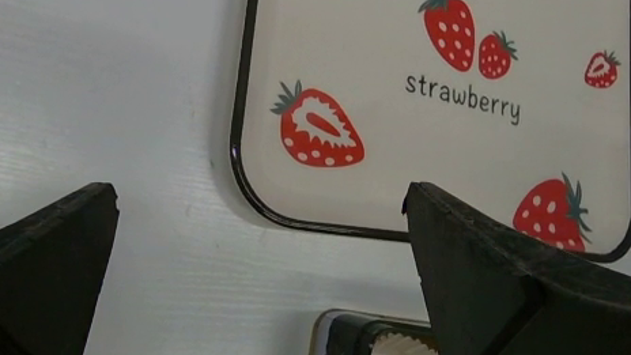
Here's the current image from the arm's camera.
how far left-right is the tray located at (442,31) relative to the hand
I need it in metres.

right by 0.119

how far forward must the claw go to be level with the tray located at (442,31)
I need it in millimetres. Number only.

207

